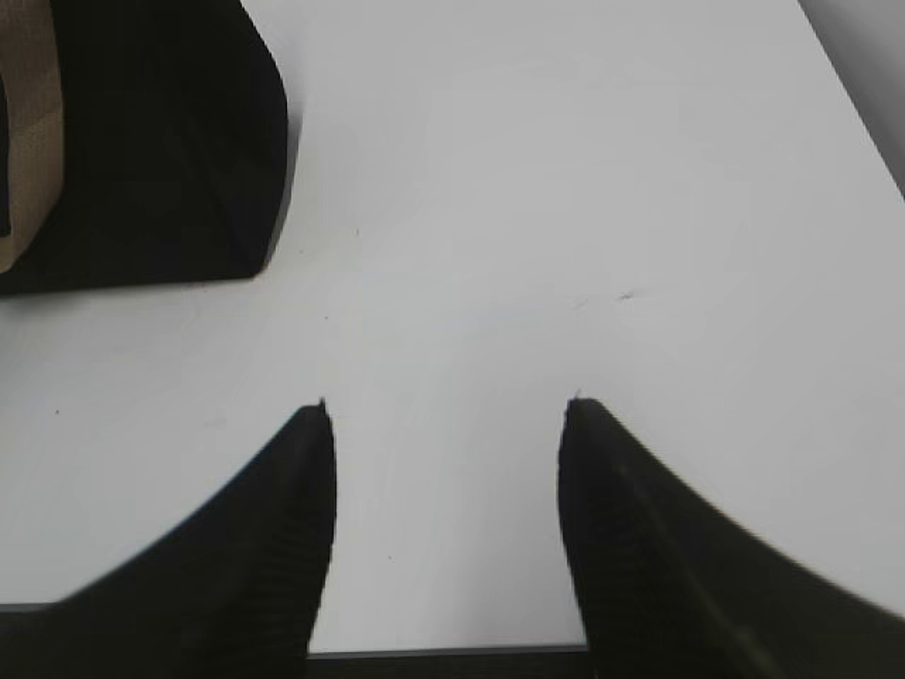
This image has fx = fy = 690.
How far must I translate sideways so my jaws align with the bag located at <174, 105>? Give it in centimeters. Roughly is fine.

13 centimeters left

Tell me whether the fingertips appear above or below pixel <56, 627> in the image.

above

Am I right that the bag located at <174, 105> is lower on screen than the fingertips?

no

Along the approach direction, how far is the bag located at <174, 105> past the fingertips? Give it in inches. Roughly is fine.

10 inches

